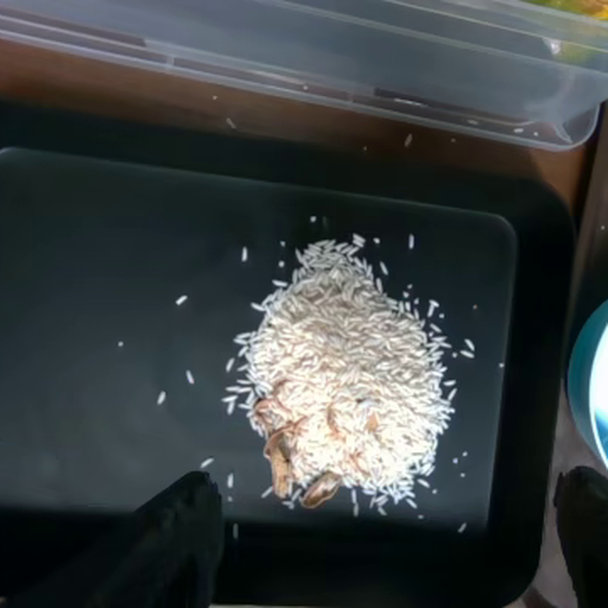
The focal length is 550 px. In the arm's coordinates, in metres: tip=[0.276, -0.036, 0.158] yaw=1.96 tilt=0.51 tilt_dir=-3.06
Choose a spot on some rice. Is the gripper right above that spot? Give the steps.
Rice: pixel (343, 355)
Going straight down, the gripper lands at: (324, 387)
Offset right in the image ≈ 0.008 m
Offset up in the image ≈ 0.014 m
Image right, in the arm's axes = (cos(yaw), sin(yaw)) = (cos(1.96), sin(1.96)) = (-0.379, 0.925)
Image up, in the arm's axes = (-sin(yaw), cos(yaw)) = (-0.925, -0.379)
Move = offset right × image right + offset up × image up = 0.008 × (-0.379, 0.925) + 0.014 × (-0.925, -0.379) = (-0.016, 0.002) m
Target = tip + move = (0.276, -0.036) + (-0.016, 0.002) = (0.260, -0.034) m
Distance to move = √((-0.016)² + 0.002²) = 0.016 m
Lined up (within 0.02 m)? 0.016 < 0.02, so yes
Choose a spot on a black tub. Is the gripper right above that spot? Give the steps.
Black tub: pixel (63, 218)
Going straight down, the gripper lands at: (324, 387)
Offset right in the image ≈ -0.116 m
Offset up in the image ≈ 0.075 m
Image right, in the arm's axes = (cos(yaw), sin(yaw)) = (cos(1.96), sin(1.96)) = (-0.379, 0.925)
Image up, in the arm's axes = (-sin(yaw), cos(yaw)) = (-0.925, -0.379)
Move = offset right × image right + offset up × image up = -0.116 × (-0.379, 0.925) + 0.075 × (-0.925, -0.379) = (-0.025, -0.136) m
Target = tip + move = (0.276, -0.036) + (-0.025, -0.136) = (0.251, -0.172) m
Distance to move = √((-0.025)² + (-0.136)²) = 0.138 m
Lined up (within 0.02 m)? 0.138 ≥ 0.02, so no
